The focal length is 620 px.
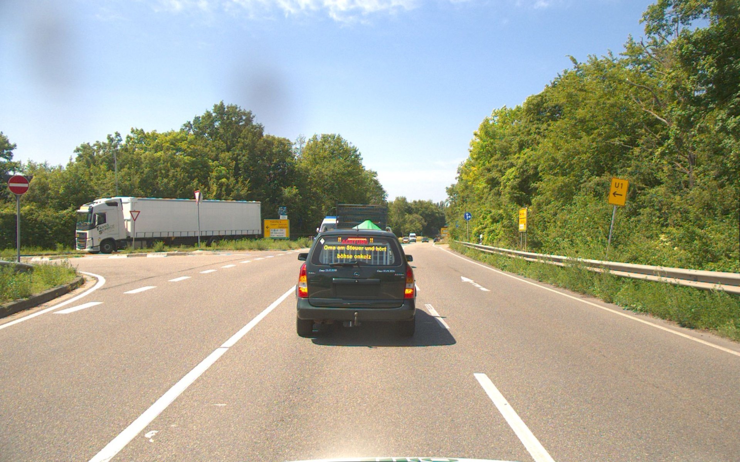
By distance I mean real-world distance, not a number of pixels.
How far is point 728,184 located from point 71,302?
51.8 ft

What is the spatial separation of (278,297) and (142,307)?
2802 mm

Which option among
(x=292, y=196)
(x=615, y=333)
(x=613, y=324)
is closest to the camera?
(x=615, y=333)

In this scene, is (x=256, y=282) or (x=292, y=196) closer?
(x=256, y=282)

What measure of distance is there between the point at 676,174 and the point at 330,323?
1932 centimetres

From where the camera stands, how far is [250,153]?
226 ft

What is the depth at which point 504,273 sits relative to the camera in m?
22.3

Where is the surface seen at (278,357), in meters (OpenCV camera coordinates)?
(-1.12, 1.43, 7.16)

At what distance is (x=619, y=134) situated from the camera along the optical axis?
2449 cm

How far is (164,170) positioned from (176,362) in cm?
5505

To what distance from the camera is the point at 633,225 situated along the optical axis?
19960 mm

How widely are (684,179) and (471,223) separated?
96.4 ft

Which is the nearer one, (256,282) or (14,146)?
(256,282)

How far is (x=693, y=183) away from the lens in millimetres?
21186

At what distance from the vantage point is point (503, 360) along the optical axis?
286 inches

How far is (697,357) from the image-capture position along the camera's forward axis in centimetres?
749

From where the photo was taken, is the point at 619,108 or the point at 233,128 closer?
the point at 619,108

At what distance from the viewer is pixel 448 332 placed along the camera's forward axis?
8977mm

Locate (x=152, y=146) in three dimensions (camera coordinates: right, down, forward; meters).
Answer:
(-22.17, -7.62, 61.63)

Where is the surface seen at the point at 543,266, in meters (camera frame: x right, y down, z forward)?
(5.12, 1.15, 19.02)

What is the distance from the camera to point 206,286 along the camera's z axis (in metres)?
15.1

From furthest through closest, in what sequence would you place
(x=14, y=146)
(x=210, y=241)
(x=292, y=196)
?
(x=292, y=196), (x=14, y=146), (x=210, y=241)

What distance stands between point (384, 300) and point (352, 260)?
27.8 inches
